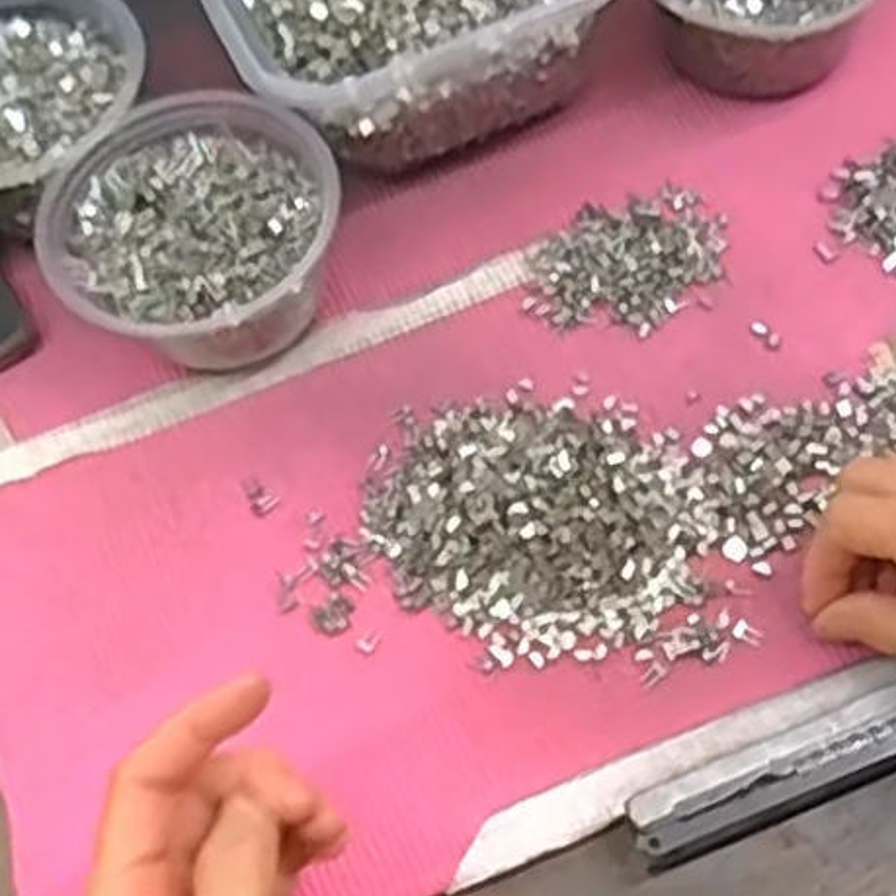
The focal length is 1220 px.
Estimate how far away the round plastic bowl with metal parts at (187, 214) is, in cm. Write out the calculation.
Edges: (33, 230), (336, 230)
True size ≈ 12.3 cm
Size in pixels = 336 − 33 = 303 px
Distance from the camera = focal length × true size ÷ size in pixels = 1220 × 12.3 ÷ 303 = 49.5 cm
